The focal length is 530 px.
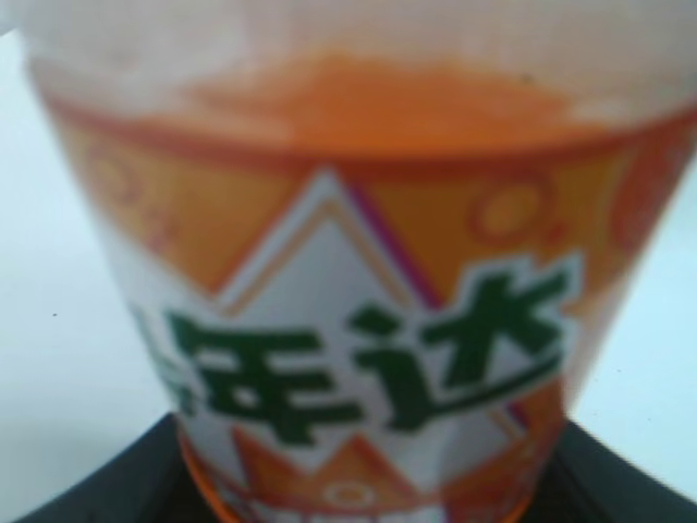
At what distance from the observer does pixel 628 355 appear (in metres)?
0.205

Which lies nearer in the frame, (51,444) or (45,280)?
(51,444)

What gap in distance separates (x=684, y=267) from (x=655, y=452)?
0.097m

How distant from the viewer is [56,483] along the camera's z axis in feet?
0.556

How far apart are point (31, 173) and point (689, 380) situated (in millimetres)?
320

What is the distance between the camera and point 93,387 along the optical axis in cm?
19.5

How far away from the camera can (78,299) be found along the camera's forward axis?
225 mm

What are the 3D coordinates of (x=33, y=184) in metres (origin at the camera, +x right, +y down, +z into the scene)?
(-0.164, -0.031, 0.281)

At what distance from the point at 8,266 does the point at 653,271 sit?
0.284 m

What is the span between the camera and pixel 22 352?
20.6cm

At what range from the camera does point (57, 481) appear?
0.170m

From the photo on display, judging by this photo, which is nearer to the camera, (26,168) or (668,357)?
(668,357)

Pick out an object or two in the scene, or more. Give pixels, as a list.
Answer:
- label (349, 274)

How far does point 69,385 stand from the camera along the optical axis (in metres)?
0.195

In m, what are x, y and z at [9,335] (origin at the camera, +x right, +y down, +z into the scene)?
(-0.133, 0.036, 0.211)

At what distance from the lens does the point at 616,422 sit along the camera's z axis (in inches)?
7.31

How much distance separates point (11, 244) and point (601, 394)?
257 mm

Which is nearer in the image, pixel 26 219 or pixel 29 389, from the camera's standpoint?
pixel 29 389
